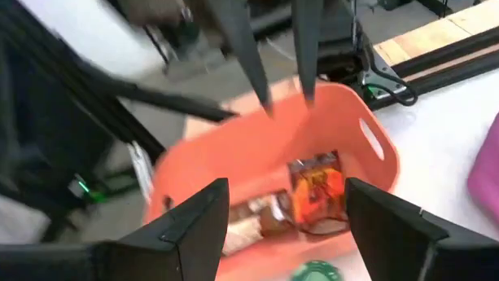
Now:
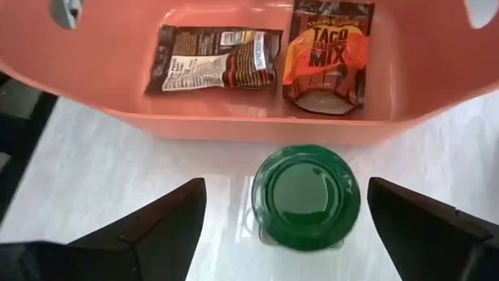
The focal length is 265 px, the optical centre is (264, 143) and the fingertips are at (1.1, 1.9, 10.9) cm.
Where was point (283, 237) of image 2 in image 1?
out of view
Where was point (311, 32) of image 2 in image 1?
[304, 181]
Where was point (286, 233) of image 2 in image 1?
out of view
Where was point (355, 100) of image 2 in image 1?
[345, 217]
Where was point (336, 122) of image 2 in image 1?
[338, 238]
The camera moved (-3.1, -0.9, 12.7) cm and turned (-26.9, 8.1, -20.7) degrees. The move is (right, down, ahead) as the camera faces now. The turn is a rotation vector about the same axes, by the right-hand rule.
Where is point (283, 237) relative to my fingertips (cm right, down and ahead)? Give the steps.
Same point in image 1: out of view, so can't triangulate
Depth by eye ≈ 9.9 cm
Right of the camera = (x - centre x) × depth / focal length = (283 - 264) × 9.9 / 265 = 0.7 cm
Down from the camera = (y - centre y) × depth / focal length = (237 - 143) × 9.9 / 265 = 3.5 cm
Offset = (right, down, depth) - fingertips = (0.7, 3.5, 9.9) - (1.1, 1.9, 10.9) = (-0.4, 1.6, -1.0) cm
Between the fingers? maybe
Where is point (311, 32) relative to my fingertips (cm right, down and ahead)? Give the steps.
Same point in image 1: (304, 181)
Lens distortion: small
Corrected for the turn = (304, 181) rotated by (26.9, -8.1, 20.7) degrees = (274, 61)
Parallax in x = 274 - 311 = -37 px
Pixels from centre = 274 - 264 = 10 px
Depth = (focal length × move right - pixels from centre × move ahead) / parallax = (265 × (-3.1) - 10 × 12.7) / (-37) = (-821.5 - 127) / (-37) = -948.5 / (-37) = 25.6 cm
Right of the camera = (x - centre x) × depth / focal length = (311 - 264) × 25.6 / 265 = 4.5 cm
Down from the camera = (y - centre y) × depth / focal length = (32 - 143) × 25.6 / 265 = -10.7 cm
Offset = (right, down, depth) - fingertips = (4.5, -10.7, 25.6) - (1.1, 1.9, 10.9) = (3.4, -12.6, 14.7) cm
Between the fingers? no
